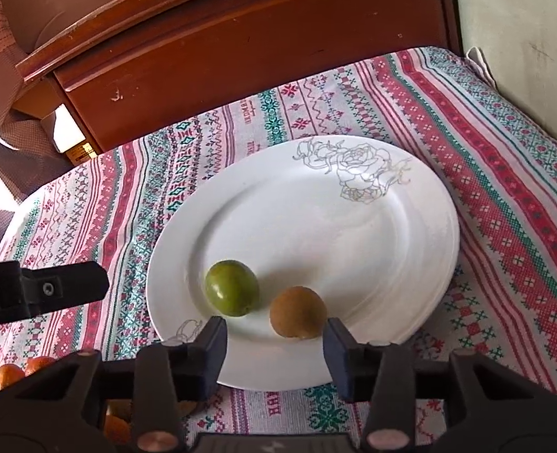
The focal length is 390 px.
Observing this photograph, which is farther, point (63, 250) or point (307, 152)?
point (63, 250)

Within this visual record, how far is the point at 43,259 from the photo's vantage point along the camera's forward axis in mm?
355

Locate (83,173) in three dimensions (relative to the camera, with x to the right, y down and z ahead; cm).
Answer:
(-23.0, -6.3, 42.1)

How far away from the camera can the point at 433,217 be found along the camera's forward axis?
0.736ft

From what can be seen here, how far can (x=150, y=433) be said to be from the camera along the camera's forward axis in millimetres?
58

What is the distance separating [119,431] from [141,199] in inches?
9.19

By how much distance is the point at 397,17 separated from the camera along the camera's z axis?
1.167ft

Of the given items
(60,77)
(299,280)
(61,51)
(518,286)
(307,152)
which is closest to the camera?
(518,286)

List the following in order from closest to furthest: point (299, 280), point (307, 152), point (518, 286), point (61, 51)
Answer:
point (518, 286)
point (299, 280)
point (307, 152)
point (61, 51)

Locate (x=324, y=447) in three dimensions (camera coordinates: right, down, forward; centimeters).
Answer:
(0.7, 3.5, 5.4)

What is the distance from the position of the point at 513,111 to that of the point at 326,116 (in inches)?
6.79

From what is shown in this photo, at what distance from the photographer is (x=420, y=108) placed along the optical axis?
0.318 metres

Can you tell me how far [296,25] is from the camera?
14.20 inches

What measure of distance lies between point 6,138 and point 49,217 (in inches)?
8.85

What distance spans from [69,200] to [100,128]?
0.313ft

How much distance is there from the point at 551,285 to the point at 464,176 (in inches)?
4.00

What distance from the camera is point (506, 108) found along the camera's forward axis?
0.894 feet

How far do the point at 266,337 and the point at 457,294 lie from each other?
0.355 ft

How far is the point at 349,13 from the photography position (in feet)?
1.157

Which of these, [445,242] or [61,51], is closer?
[445,242]

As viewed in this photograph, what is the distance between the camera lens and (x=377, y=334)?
0.185 metres

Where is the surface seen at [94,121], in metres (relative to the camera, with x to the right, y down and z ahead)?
(-0.221, -0.127, 0.425)

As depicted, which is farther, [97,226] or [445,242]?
[97,226]
